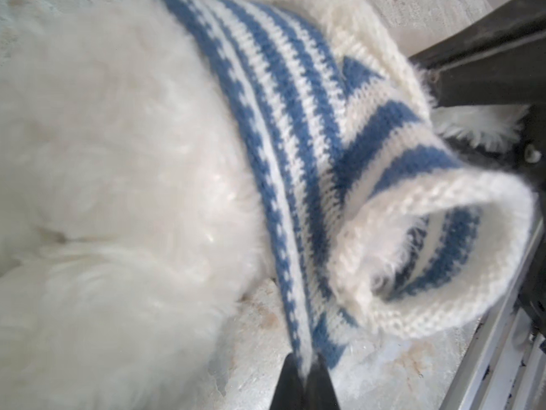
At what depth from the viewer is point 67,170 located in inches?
2.31

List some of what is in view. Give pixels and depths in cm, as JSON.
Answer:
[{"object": "blue-and-white striped shirt", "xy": [307, 115], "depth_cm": 7.1}, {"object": "teddy bear", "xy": [91, 158], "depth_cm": 5.8}]

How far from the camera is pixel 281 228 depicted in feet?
0.220

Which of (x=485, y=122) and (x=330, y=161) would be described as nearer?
(x=330, y=161)

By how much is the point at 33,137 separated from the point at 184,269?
0.037 m

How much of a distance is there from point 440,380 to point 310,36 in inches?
9.83

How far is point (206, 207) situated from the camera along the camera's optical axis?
0.062 meters

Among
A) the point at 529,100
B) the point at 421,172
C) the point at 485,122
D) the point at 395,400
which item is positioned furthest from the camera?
the point at 395,400

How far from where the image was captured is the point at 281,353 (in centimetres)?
17.6

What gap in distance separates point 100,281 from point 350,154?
2.54 inches

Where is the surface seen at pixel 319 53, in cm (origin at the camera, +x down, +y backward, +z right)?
(-3.8, -7.5, 1.3)

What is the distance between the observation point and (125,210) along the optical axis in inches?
2.34

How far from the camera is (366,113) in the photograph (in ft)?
0.245

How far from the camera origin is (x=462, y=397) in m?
0.206

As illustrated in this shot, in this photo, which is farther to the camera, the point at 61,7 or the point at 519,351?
the point at 519,351

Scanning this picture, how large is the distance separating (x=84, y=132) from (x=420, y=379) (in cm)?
24.9

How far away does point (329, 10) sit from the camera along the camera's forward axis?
8.2cm

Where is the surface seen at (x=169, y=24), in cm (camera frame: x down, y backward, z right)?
(-3.7, -6.4, -2.2)
